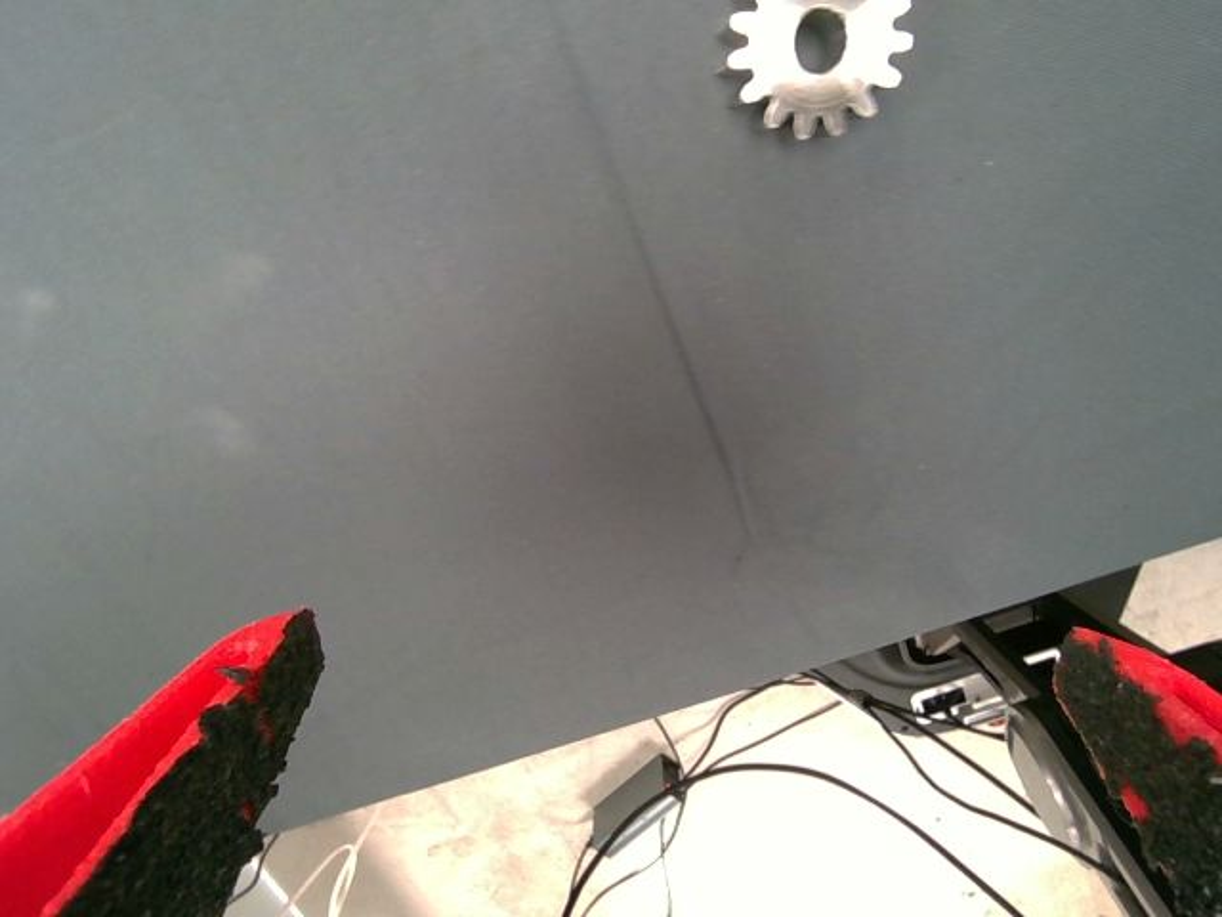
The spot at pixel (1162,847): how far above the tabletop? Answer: Around 8.6 inches.
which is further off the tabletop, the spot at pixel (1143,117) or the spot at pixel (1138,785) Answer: The spot at pixel (1138,785).
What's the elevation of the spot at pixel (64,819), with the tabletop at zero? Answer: Around 8.9 inches.
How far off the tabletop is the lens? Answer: Around 10.7 inches.
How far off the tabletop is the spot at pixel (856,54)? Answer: Around 0.8 inches.
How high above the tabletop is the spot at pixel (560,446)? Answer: Around 0.0 inches.
